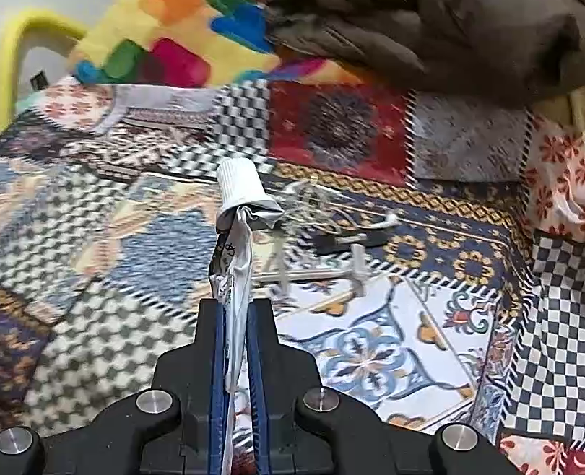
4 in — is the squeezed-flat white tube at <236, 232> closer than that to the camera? no
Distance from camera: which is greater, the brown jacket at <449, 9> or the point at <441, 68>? the point at <441, 68>
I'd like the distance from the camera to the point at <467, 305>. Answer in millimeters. about 386 mm
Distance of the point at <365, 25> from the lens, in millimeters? about 535 mm
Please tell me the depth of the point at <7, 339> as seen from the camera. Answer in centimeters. about 40.2 cm
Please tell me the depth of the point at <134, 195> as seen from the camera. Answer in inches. about 21.3 in
